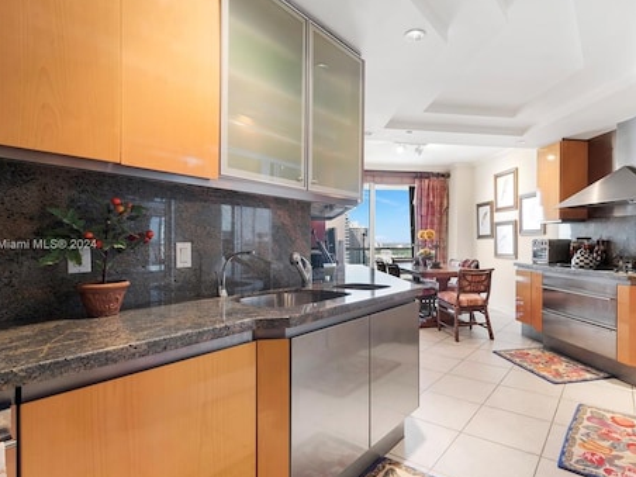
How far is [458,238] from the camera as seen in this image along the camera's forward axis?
642cm

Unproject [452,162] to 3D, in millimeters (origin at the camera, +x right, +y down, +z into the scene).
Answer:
(2489, -1382, 6311)

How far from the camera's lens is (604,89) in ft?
9.09

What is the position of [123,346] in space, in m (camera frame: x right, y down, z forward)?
(-0.50, 0.28, 1.02)

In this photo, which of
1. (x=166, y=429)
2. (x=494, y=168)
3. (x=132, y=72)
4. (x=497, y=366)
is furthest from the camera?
(x=494, y=168)

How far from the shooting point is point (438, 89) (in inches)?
113

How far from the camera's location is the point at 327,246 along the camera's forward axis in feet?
12.2

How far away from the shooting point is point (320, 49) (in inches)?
81.8

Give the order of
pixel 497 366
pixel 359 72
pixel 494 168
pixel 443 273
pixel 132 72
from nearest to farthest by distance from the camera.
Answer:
pixel 132 72
pixel 359 72
pixel 497 366
pixel 443 273
pixel 494 168

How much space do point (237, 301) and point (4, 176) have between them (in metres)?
0.91

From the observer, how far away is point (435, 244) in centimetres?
661

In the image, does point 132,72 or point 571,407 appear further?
point 571,407

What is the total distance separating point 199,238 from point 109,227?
1.38 ft

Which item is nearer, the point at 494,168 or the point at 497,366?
the point at 497,366

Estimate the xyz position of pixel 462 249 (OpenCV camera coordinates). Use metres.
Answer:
(2.72, 0.21, 6.37)

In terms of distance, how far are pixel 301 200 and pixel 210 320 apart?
3.60 ft

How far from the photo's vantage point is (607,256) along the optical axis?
11.5ft

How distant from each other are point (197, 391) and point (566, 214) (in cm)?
434

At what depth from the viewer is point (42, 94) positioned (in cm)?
117

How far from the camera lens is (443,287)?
191 inches

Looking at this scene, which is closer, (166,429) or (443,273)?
(166,429)

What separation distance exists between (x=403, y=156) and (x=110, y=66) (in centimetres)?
524

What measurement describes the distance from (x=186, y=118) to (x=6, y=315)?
898 mm
